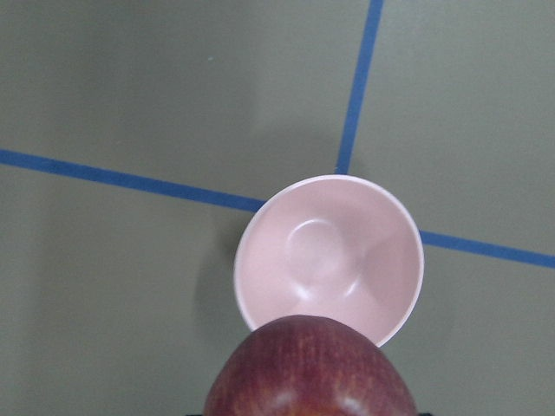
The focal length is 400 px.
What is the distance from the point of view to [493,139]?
29.1 cm

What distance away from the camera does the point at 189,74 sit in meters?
0.270

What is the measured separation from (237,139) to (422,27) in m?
0.151

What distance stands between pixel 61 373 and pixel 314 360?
22.9 cm

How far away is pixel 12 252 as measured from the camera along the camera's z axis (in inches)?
10.66

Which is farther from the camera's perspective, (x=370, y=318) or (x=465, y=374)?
(x=465, y=374)

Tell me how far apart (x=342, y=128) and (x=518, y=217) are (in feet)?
0.482

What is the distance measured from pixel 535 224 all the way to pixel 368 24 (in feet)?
0.624

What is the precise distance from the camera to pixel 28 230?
272mm

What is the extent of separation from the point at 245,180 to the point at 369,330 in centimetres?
13.6

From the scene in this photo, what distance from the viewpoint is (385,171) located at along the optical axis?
0.285 m

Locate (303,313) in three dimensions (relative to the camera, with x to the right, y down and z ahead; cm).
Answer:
(1.9, 7.4, 28.8)

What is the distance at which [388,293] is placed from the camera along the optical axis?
281mm

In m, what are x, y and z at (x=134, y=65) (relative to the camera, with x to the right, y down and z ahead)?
(-0.095, -0.096, 0.267)

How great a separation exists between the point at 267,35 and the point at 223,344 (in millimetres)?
220

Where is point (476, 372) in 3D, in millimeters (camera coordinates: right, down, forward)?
(152, 124, 306)

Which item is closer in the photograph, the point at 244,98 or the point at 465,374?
the point at 244,98

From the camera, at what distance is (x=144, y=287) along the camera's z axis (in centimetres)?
28.0

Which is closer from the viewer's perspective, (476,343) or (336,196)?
(336,196)

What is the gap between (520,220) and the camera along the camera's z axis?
297mm

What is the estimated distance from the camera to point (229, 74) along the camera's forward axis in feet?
0.893
